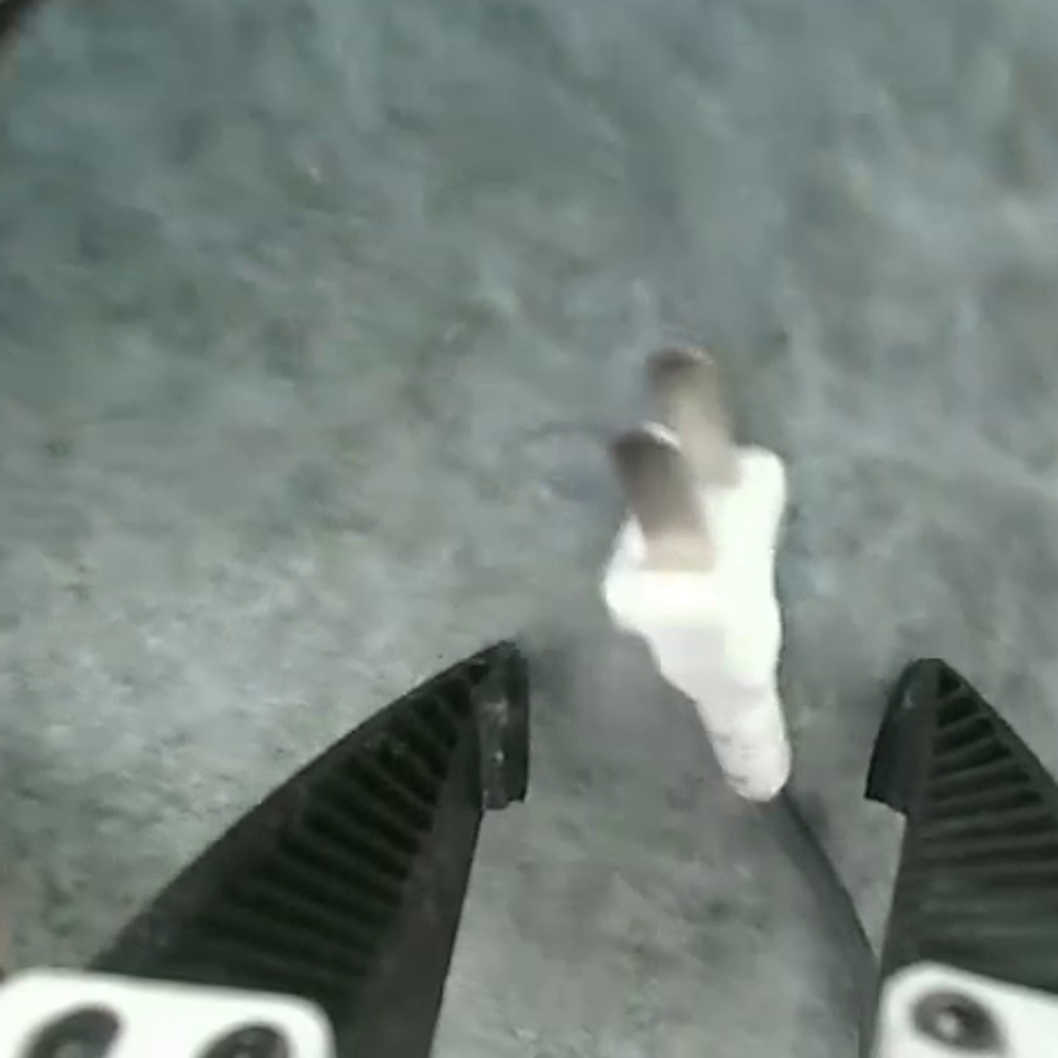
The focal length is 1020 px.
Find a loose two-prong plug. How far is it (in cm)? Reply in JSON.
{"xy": [695, 573], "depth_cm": 10.1}
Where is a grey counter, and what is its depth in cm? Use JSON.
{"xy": [205, 312], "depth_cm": 10.2}
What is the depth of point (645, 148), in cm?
9.7
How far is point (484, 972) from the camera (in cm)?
14.0
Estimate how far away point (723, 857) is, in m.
0.132
